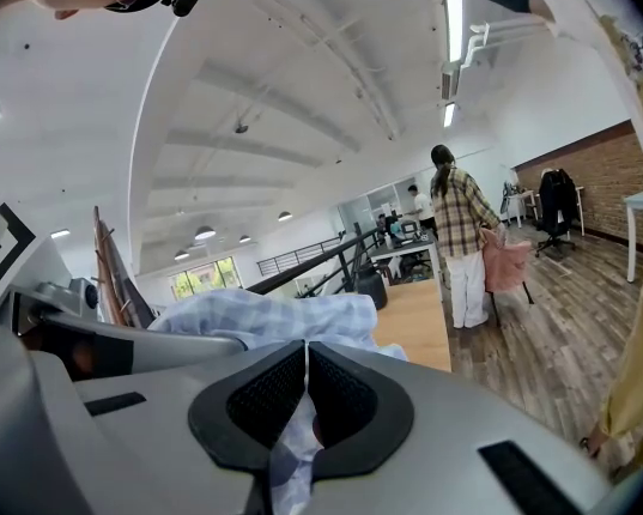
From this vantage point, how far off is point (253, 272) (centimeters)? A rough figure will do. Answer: About 580 cm.
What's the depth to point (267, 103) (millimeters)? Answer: About 2287 mm.
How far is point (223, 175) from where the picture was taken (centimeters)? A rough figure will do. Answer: About 389 cm.
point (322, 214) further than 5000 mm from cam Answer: Yes.
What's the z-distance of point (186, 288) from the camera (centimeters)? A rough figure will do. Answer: About 511 cm.
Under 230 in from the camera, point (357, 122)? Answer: Yes.
